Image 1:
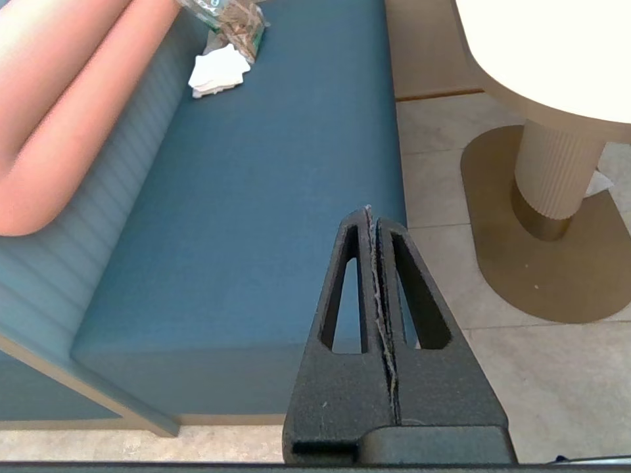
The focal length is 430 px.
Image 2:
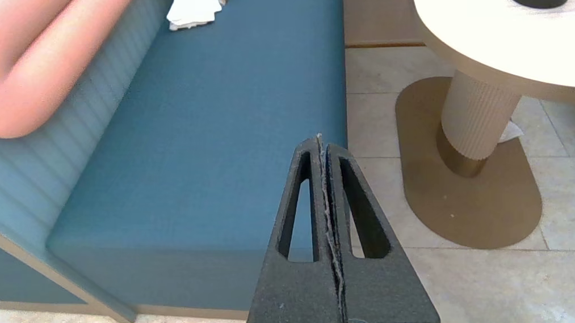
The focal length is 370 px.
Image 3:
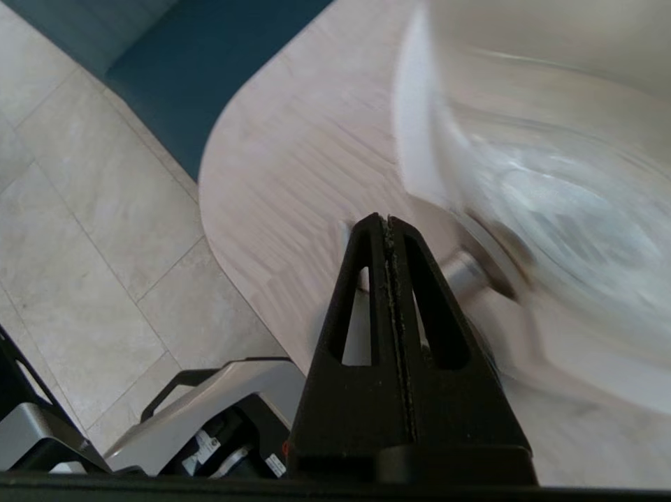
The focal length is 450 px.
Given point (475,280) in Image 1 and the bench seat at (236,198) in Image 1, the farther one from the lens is point (475,280) in Image 1.
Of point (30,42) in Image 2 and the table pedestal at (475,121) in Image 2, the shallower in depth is point (30,42) in Image 2.
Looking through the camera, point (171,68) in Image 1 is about 107cm away.
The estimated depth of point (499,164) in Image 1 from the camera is 130cm.
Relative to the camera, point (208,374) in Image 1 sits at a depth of 73cm.
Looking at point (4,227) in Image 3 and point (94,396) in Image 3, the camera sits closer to point (94,396) in Image 3.
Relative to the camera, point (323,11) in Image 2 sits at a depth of 104cm.
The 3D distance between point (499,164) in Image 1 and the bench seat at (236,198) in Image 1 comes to 87cm.
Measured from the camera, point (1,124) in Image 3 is 174cm away.
